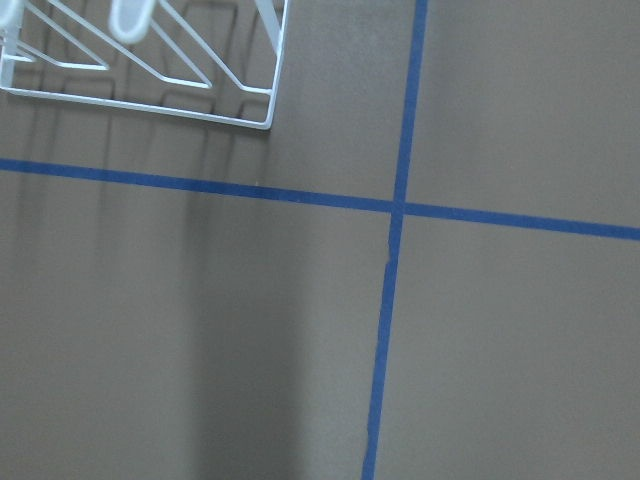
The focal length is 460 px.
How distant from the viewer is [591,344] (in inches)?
14.39

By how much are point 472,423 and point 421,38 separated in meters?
0.313

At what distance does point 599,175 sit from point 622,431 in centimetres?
20.4

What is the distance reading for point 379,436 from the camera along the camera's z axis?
373mm

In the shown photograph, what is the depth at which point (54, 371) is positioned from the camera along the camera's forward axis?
0.386 metres

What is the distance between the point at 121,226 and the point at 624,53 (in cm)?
43.1

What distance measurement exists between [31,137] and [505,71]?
396mm

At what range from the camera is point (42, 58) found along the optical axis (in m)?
0.386

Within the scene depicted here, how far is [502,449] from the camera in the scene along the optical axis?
368 mm

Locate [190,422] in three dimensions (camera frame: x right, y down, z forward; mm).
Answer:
(-107, 151, 380)

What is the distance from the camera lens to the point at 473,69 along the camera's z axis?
14.65 inches

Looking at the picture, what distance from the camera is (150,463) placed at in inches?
15.01

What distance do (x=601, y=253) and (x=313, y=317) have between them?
9.24 inches

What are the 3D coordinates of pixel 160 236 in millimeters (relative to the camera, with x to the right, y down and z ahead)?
(-133, -2, 383)

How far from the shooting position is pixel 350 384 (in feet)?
1.227

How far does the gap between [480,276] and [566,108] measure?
0.494ft

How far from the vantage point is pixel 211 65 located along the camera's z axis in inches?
15.02

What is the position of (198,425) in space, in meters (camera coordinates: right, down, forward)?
(-0.101, 0.154, 0.380)
